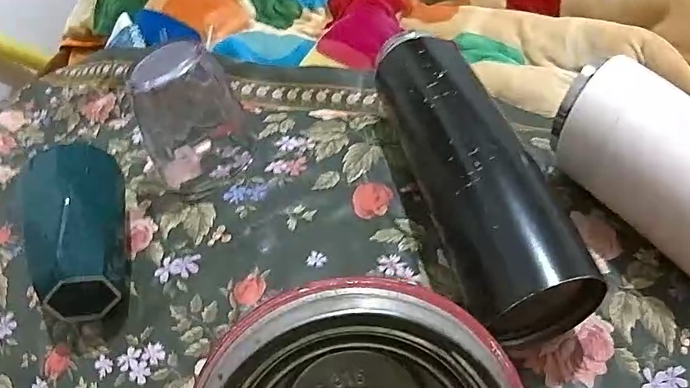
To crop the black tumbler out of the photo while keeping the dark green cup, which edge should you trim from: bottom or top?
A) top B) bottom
B) bottom
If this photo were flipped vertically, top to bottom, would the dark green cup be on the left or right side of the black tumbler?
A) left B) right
A) left
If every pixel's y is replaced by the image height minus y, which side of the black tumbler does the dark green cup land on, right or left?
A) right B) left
B) left
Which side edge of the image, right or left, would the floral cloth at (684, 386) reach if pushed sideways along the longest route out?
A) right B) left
B) left
